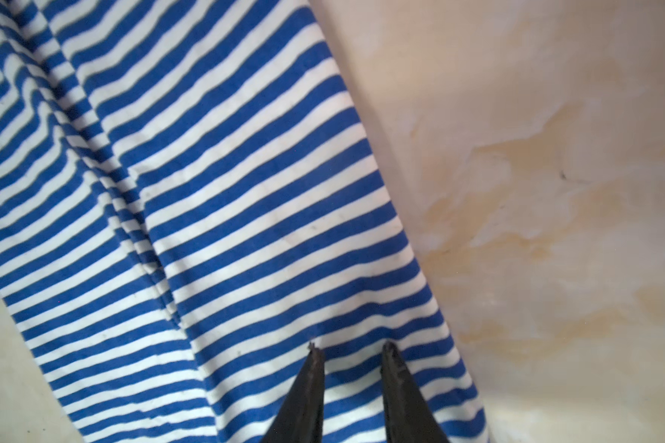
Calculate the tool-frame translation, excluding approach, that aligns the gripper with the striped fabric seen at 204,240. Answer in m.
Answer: 0.055 m to the left, 0.035 m up
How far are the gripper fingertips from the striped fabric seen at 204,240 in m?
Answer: 0.069 m
